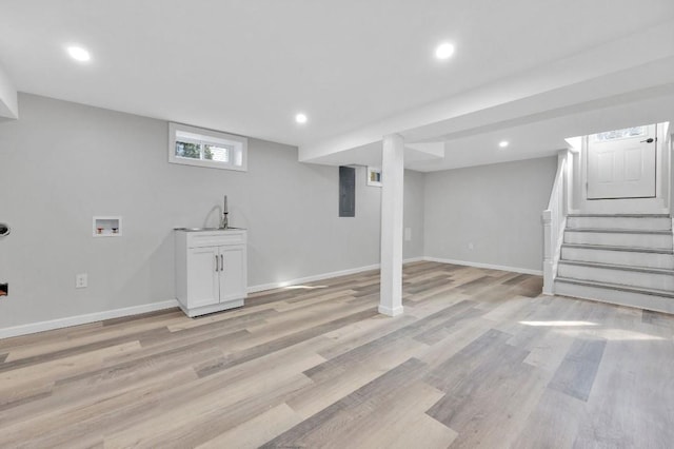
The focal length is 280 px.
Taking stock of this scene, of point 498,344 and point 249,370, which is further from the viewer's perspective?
point 498,344

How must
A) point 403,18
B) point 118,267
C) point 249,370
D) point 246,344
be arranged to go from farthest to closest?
point 118,267, point 246,344, point 249,370, point 403,18

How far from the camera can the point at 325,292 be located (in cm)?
418

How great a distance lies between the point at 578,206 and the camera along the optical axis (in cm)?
516

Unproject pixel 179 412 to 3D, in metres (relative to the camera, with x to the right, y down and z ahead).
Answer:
(-0.92, 1.10, 1.65)

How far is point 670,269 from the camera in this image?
3564 millimetres

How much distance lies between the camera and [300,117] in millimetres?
3309

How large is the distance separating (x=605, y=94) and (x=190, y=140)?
4.27 m

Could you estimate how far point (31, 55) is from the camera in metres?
2.07

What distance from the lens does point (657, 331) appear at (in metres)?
2.75

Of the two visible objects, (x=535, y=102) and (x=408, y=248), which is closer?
(x=535, y=102)

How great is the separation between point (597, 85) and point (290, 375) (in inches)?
119

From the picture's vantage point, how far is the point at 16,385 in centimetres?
191

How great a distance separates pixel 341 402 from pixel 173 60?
2670mm

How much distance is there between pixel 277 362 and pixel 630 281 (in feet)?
14.8

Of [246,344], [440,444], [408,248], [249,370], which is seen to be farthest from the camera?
[408,248]

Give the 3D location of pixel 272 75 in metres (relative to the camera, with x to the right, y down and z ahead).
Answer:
(-0.54, -1.25, 2.36)

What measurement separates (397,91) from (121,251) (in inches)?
134

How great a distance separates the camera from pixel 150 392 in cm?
184

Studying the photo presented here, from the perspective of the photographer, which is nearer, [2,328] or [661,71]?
[661,71]

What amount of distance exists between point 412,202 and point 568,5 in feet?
17.6

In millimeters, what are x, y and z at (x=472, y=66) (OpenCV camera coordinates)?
(1039, -1209, 2168)

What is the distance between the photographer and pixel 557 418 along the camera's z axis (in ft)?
5.25
